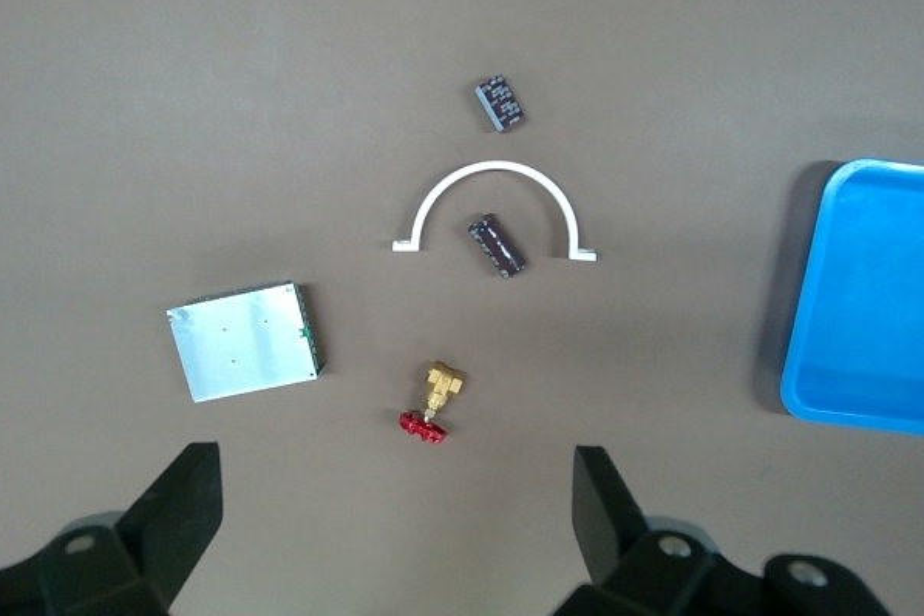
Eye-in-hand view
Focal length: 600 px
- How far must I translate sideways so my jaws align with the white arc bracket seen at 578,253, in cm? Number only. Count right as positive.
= +14.9
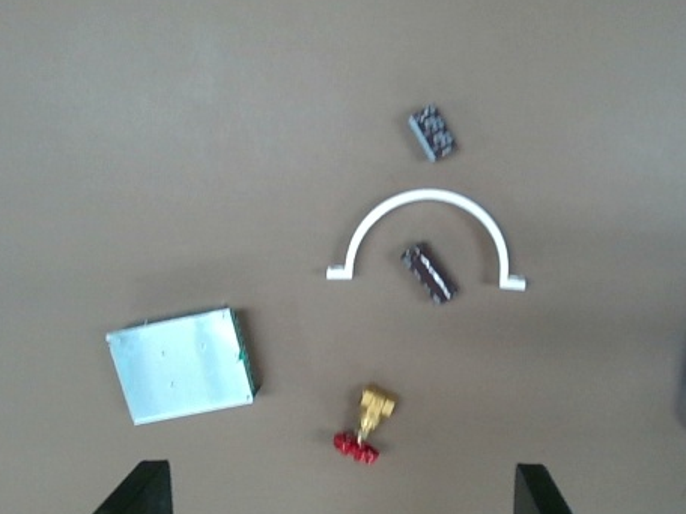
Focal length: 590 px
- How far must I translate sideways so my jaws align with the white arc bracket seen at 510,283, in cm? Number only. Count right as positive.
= +14.0
